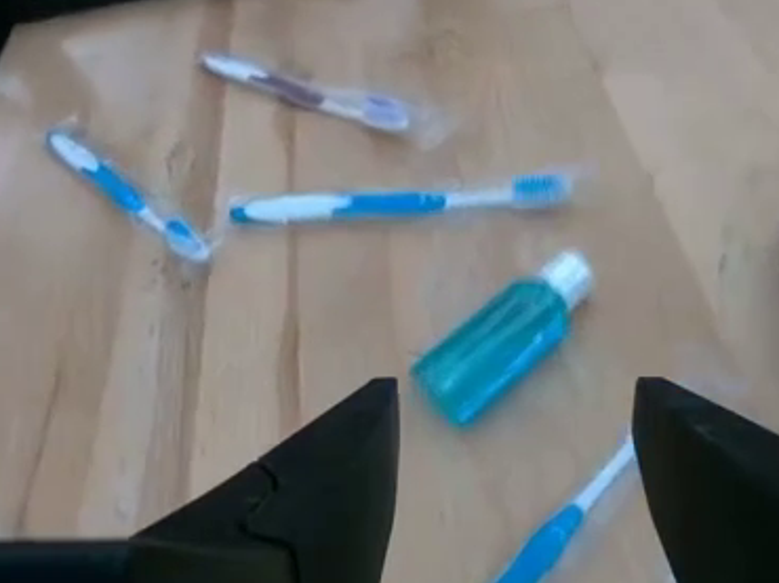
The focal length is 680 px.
Assuming grippers parked at each side edge of the image and the closer one picks things up, will the left gripper pick up the blue handle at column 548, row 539?
Answer: No.
Which way should the wrist camera pan, right or left, to push the blue handle out of the image soonest?
Answer: Left.
Suppose the white cap at column 567, row 274 moved straight down the image without any sideways drift. Would it end up in the left half of the frame?
Answer: No.
